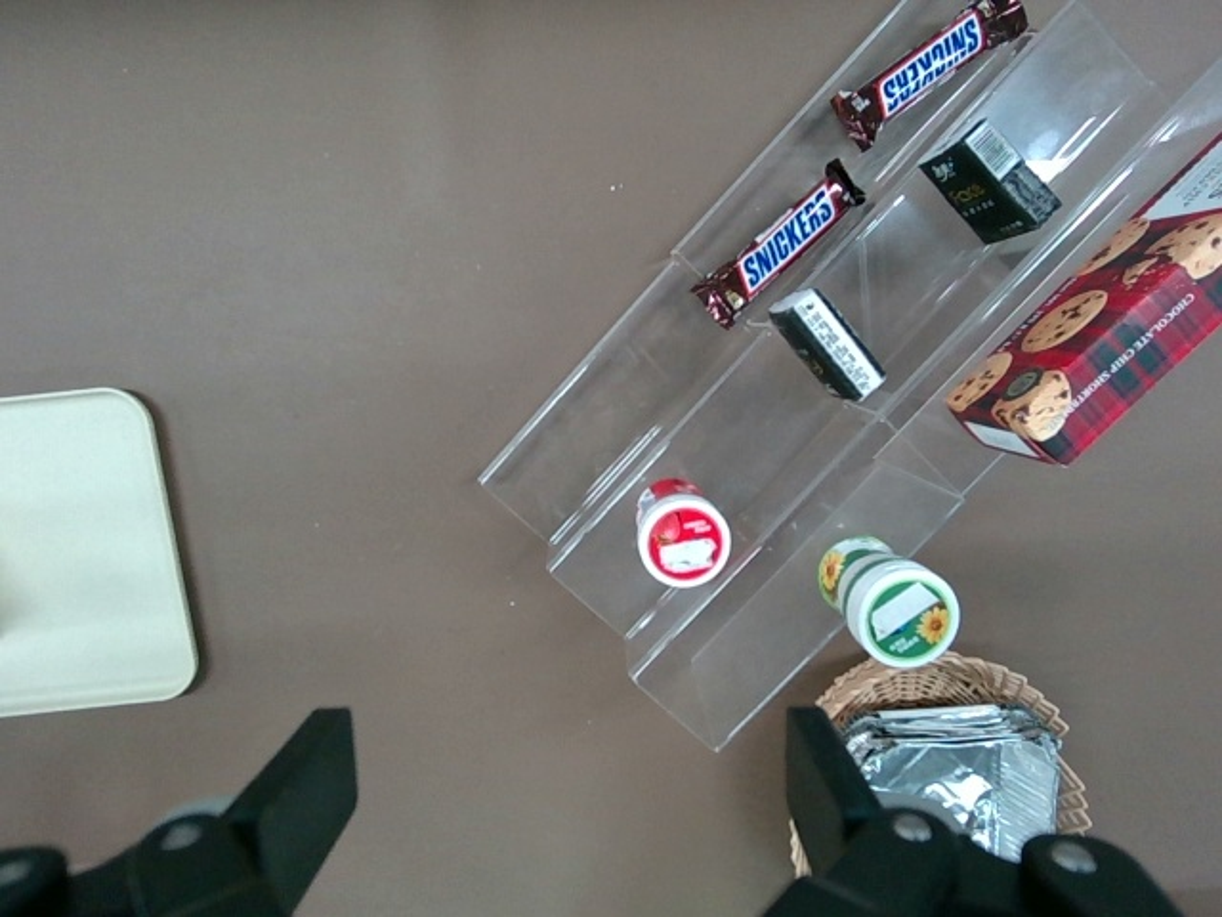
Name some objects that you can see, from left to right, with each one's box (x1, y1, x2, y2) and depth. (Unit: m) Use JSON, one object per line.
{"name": "clear acrylic tiered shelf", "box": [481, 0, 1222, 749], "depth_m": 0.607}
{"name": "white red-lidded container", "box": [636, 478, 731, 588], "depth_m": 0.392}
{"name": "brown chocolate bar", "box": [691, 160, 865, 329], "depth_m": 0.509}
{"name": "wicker basket", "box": [790, 651, 1092, 875], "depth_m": 0.619}
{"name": "white green-lidded container", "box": [819, 537, 960, 669], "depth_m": 0.366}
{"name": "small black box", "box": [920, 120, 1062, 243], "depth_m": 0.431}

